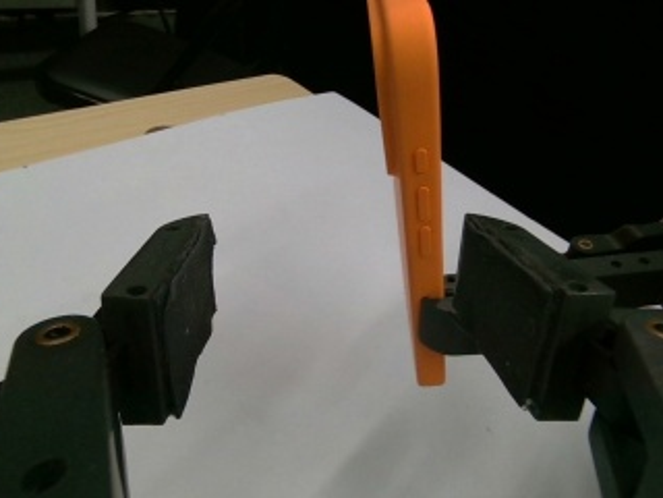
Compute the norm of the vector from the surface at column 137, row 152 to the surface at column 286, row 409.
A: 5.0 in B: 2.4 in C: 10.5 in D: 22.1 in
Answer: C
State how much farther from the camera the surface at column 162, row 127 is than the surface at column 286, row 409.
A: 11.9 in B: 7.9 in
Answer: B
Work out how far the surface at column 483, row 366 is from the camera's viewpoint.
A: 39.4 in B: 68.0 in C: 13.2 in D: 22.9 in
Answer: C
Tell me which of the surface at column 197, row 123 and the surface at column 100, row 102 is more distant from the lens.
A: the surface at column 100, row 102 B: the surface at column 197, row 123
Answer: A
